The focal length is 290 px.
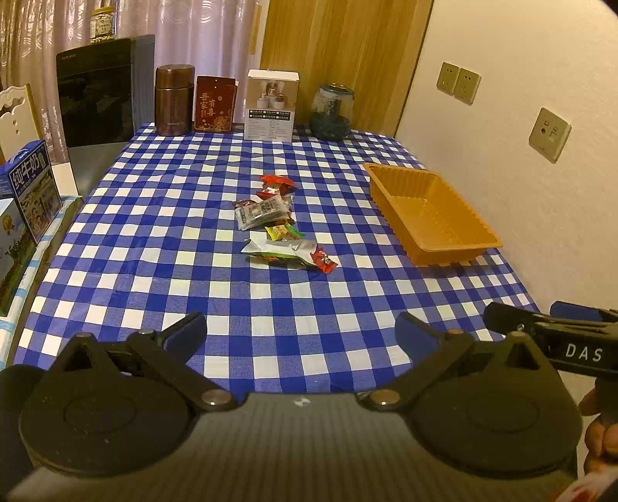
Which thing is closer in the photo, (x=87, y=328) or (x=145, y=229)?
(x=87, y=328)

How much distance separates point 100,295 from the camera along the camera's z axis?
12.62 inches

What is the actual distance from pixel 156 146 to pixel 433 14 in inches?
37.53

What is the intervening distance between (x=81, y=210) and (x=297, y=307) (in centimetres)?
44.4

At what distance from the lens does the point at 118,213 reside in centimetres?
44.6

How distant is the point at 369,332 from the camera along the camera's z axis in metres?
0.36

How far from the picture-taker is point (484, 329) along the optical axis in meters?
0.37

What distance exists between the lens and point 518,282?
1.563 ft

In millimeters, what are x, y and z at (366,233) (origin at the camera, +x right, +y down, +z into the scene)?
(120, -17, 514)

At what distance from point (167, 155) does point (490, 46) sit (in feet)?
2.83

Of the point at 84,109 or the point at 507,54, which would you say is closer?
the point at 507,54

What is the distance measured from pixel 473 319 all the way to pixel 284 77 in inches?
27.47

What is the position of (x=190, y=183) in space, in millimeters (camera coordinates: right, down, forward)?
(-224, -123, 554)

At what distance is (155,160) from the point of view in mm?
602

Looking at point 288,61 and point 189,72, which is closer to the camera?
point 189,72

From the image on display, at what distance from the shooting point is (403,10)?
0.65m

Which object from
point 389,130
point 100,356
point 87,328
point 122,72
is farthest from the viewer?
point 389,130

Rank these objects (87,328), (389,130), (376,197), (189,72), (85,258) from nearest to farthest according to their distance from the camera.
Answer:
(87,328), (85,258), (376,197), (189,72), (389,130)

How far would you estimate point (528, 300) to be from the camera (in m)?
0.44

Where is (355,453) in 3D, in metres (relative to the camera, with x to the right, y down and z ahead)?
(0.010, 0.039, 0.043)

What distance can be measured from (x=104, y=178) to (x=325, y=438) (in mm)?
661

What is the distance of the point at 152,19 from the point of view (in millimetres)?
1100

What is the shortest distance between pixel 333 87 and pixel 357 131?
237mm
